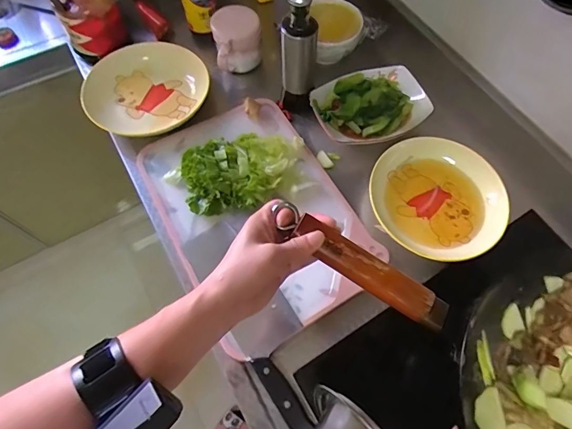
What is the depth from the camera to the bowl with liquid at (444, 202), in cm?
60.0
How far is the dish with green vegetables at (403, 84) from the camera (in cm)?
66.2
